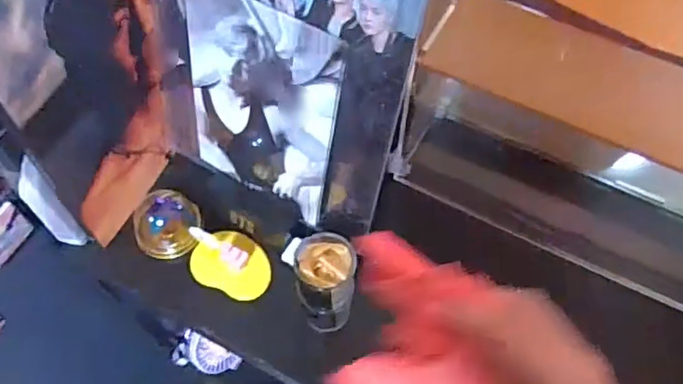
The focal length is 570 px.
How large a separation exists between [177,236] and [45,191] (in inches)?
5.39

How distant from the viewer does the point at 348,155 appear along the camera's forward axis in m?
0.491

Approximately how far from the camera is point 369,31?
1.325ft

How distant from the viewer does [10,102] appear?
1.279 feet

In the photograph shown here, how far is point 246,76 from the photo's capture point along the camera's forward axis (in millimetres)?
487

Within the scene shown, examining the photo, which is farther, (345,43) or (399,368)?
(345,43)

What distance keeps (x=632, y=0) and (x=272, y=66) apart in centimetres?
30.1

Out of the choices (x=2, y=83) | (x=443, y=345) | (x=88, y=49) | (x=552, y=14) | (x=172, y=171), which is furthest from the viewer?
(x=172, y=171)

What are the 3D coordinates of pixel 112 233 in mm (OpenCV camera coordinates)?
(-238, 44, 593)

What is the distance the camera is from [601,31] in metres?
0.504

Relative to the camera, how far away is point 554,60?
53.9cm

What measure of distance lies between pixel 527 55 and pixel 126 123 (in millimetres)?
386

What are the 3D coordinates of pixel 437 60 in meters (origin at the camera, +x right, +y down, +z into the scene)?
(0.096, -0.130, 0.568)

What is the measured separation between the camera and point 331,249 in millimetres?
476

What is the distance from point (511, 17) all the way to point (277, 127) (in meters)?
0.242

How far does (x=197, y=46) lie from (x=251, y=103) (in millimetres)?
68

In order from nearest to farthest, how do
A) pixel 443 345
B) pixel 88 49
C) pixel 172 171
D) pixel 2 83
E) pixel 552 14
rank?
1. pixel 443 345
2. pixel 2 83
3. pixel 88 49
4. pixel 552 14
5. pixel 172 171

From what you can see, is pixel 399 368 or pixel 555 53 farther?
pixel 555 53

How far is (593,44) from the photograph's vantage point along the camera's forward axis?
0.514m

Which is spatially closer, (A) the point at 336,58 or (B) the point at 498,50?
(A) the point at 336,58

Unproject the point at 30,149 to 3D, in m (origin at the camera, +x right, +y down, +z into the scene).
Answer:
(-0.237, -0.032, 0.436)

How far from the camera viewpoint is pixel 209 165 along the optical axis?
23.90 inches

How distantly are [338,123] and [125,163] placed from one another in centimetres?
22.9
